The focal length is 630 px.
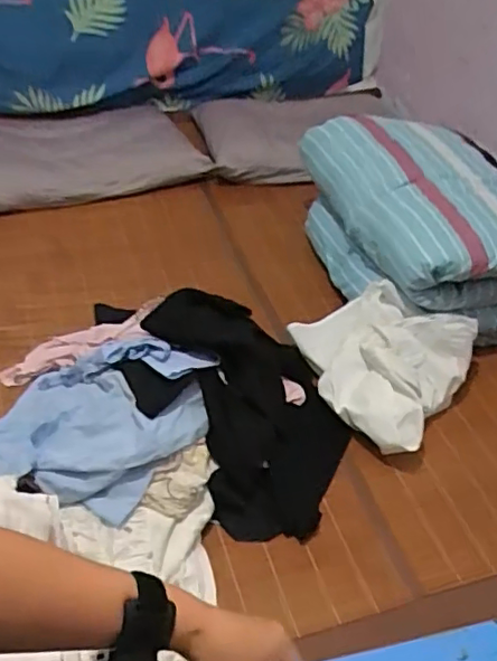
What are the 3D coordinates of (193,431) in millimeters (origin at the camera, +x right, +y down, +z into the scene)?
(-91, 169, 1030)

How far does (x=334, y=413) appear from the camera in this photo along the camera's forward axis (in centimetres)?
120.3

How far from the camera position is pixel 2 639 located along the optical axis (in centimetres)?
37.9

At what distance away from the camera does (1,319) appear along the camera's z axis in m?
1.434

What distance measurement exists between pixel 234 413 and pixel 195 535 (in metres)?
0.216

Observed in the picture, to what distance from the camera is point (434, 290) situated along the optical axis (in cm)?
126.2

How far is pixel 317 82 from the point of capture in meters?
2.375

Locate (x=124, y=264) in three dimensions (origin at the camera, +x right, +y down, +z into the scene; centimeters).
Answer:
(-29.2, -15.1, 154.2)

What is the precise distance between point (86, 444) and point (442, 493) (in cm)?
63.4

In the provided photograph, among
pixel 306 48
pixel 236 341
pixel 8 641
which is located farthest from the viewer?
pixel 306 48

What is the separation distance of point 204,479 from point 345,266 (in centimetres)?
71.3

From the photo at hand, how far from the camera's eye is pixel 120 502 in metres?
0.982

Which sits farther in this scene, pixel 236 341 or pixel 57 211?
pixel 57 211

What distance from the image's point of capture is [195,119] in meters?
2.363

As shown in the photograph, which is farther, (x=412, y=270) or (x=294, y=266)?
(x=294, y=266)

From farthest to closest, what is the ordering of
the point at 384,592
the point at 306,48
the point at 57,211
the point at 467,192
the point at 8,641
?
1. the point at 306,48
2. the point at 57,211
3. the point at 467,192
4. the point at 384,592
5. the point at 8,641

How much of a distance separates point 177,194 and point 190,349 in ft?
3.012

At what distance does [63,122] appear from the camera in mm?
2037

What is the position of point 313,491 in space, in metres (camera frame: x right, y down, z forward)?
(0.115, 0.284, 1.069)

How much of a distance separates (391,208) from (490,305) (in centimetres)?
30.3

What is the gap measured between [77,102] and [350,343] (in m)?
1.269

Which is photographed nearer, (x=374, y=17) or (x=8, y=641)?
(x=8, y=641)

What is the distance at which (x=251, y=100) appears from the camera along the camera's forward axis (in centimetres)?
233.5
